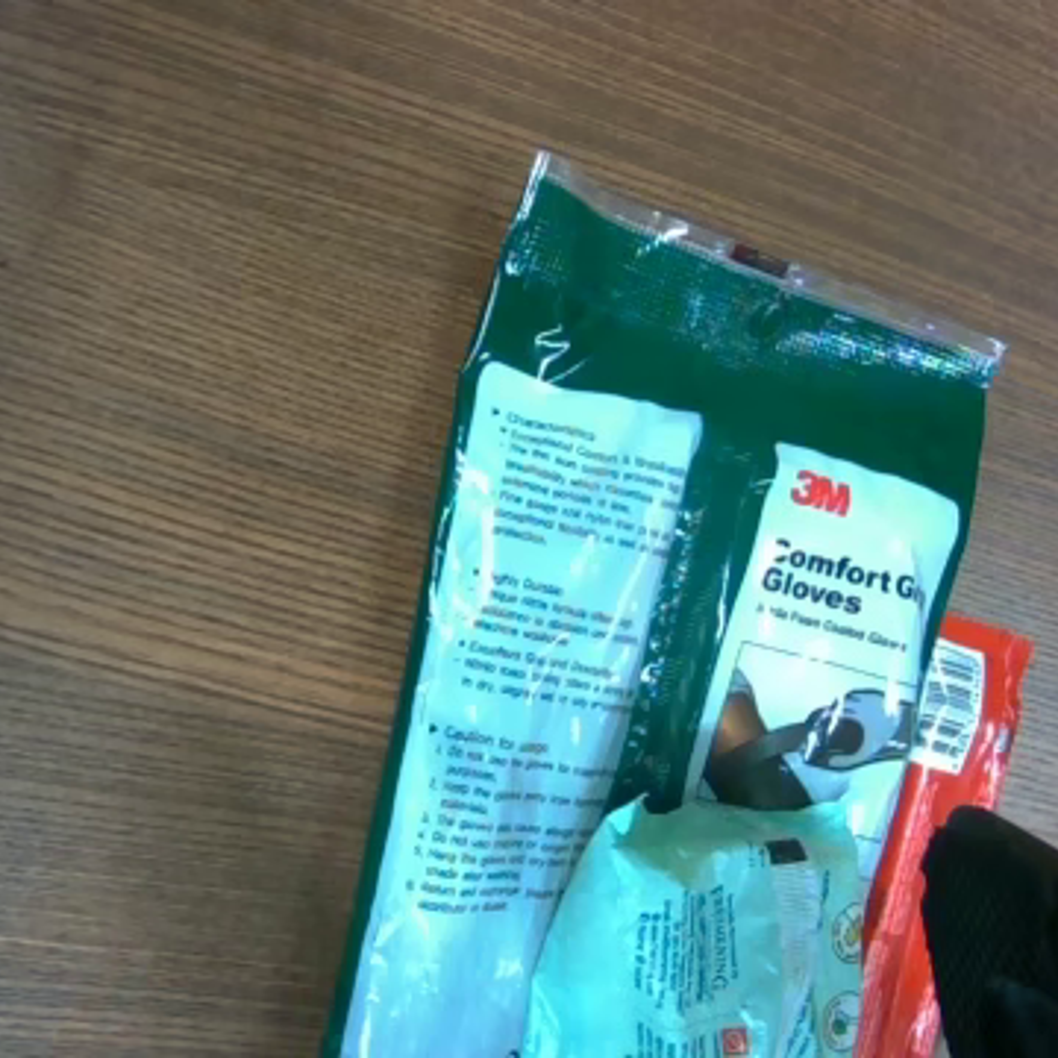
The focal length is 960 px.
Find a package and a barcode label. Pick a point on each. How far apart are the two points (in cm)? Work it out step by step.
Package: pixel (718, 430), depth: about 21.2 cm
Barcode label: pixel (953, 677), depth: about 23.8 cm
Difference across the image: about 8.9 cm
Depth difference = 23.8 - 21.2 = 2.6 cm
Distance = sqrt(difference across the image^2 + depth difference^2) = sqrt(8.9^2 + 2.6^2) = 9.3 cm
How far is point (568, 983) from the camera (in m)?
0.19
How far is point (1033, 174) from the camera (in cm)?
25.1
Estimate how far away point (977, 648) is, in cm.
24.3
